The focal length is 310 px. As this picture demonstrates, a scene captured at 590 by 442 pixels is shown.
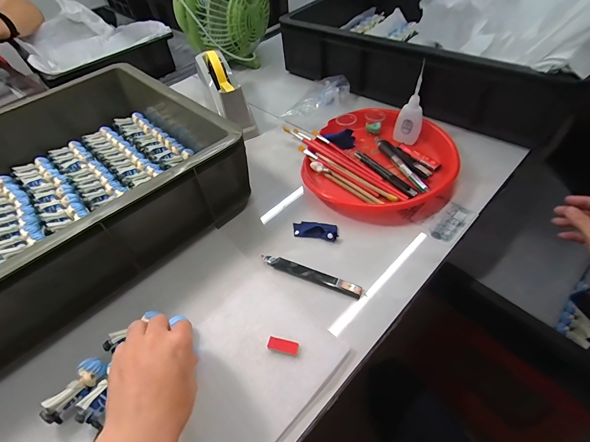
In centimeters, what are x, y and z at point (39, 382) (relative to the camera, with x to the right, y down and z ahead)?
(-28.7, 18.1, 34.8)

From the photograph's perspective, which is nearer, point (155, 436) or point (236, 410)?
point (155, 436)

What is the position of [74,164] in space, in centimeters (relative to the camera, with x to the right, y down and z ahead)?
(-40.8, -10.4, 57.3)

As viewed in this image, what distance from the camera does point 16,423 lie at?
0.325 metres

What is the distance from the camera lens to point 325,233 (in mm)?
440

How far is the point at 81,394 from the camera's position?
31.9cm

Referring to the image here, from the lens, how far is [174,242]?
44.9cm

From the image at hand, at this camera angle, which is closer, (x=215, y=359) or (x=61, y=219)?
(x=215, y=359)

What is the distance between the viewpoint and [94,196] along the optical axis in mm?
509

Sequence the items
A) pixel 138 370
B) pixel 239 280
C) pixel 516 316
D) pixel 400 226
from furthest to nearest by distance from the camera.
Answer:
pixel 516 316 → pixel 400 226 → pixel 239 280 → pixel 138 370

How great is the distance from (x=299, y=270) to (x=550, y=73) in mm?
457

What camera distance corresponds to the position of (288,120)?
2.116ft

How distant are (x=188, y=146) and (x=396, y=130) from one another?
38.3cm

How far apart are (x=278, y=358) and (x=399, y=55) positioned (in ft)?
1.789

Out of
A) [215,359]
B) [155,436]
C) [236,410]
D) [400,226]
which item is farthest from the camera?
[400,226]

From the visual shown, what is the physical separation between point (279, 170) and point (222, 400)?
367 mm

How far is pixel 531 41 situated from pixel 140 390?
2.494 ft

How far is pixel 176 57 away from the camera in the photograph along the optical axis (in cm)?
99.8

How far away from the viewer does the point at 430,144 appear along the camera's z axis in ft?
1.773

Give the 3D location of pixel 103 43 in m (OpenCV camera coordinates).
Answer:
(-0.548, -0.508, 0.888)

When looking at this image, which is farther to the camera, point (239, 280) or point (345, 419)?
point (345, 419)

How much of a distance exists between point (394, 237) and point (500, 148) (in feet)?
0.882

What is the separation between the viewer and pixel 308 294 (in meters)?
0.382
